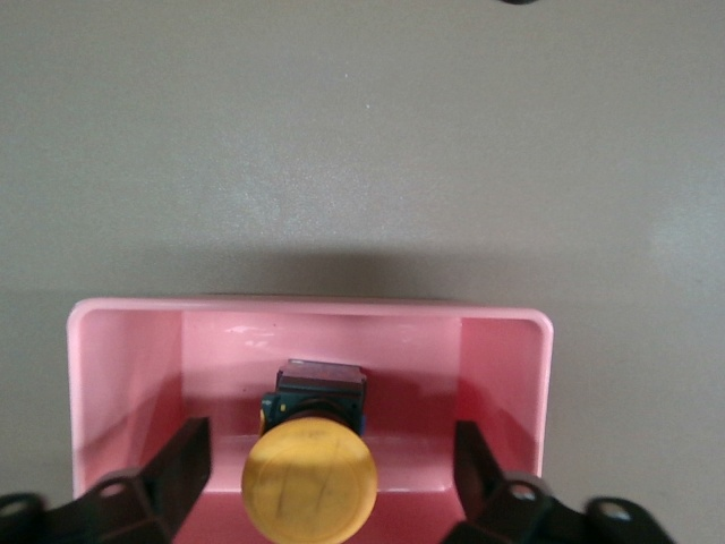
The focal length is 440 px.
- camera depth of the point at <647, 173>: 20.6 cm
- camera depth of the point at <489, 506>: 10.2 cm
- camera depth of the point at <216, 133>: 18.9 cm
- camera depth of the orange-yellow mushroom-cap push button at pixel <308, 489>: 12.1 cm
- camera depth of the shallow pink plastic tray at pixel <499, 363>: 16.7 cm
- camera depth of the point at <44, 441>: 19.3 cm
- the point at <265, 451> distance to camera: 12.2 cm
